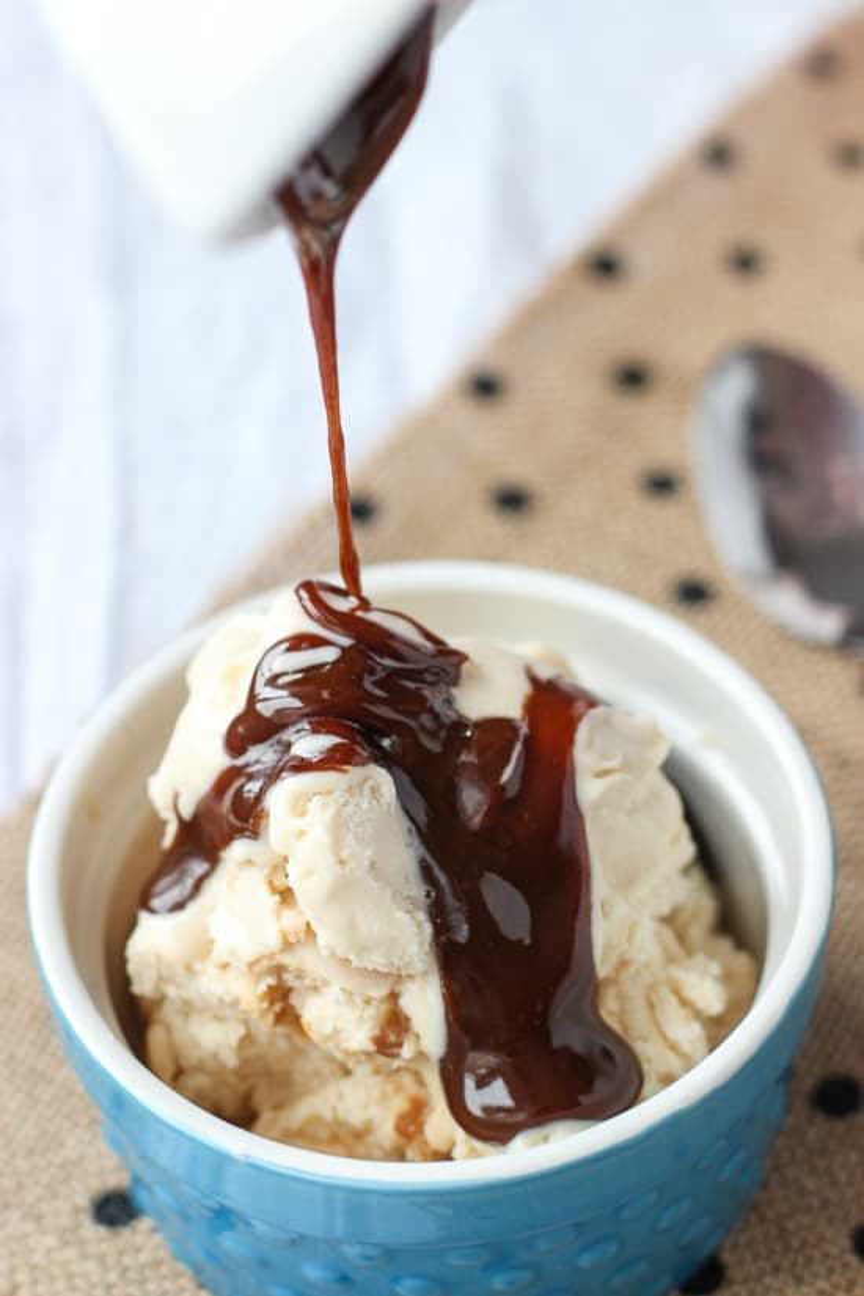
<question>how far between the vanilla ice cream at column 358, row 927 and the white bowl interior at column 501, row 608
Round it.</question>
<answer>0.07 m</answer>
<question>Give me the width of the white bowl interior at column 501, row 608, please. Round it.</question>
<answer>0.09 m</answer>
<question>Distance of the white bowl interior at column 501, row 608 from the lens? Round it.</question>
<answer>0.35 m</answer>
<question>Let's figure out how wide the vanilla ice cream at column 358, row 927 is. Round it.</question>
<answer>0.07 m</answer>
